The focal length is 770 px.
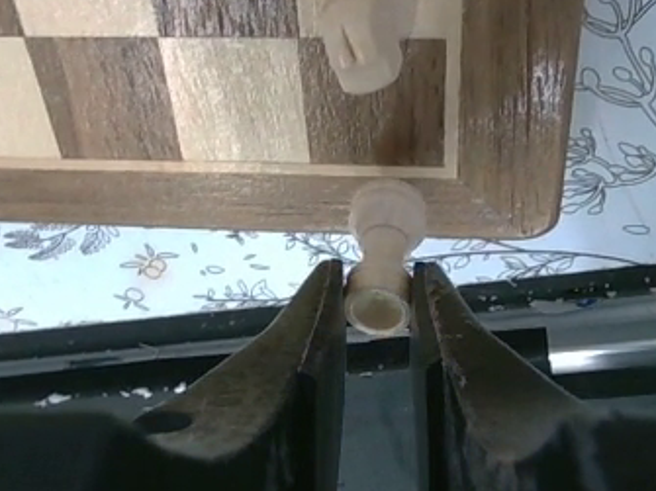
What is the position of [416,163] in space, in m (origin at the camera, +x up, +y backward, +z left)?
(0.019, -0.170, -0.020)

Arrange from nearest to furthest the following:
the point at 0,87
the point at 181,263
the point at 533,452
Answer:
the point at 533,452, the point at 0,87, the point at 181,263

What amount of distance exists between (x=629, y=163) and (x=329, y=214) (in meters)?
0.077

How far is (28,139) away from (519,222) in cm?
11.6

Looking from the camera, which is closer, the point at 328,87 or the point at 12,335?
the point at 328,87

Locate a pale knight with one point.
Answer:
(373, 26)

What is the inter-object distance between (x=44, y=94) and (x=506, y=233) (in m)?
0.110

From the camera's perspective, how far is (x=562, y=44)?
14.7 centimetres

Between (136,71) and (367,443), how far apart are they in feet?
0.525

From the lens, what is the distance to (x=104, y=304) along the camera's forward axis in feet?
0.829

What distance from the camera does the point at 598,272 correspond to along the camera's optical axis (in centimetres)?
21.4

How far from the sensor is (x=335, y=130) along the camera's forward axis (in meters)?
0.168

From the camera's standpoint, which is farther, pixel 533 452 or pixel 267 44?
pixel 267 44

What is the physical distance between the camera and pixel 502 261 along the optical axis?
216 mm

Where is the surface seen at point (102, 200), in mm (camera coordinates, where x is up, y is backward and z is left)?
(11, -191, 55)

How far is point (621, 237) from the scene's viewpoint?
20.4cm

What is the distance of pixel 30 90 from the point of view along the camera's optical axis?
0.571 ft

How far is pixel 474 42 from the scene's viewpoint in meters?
0.150
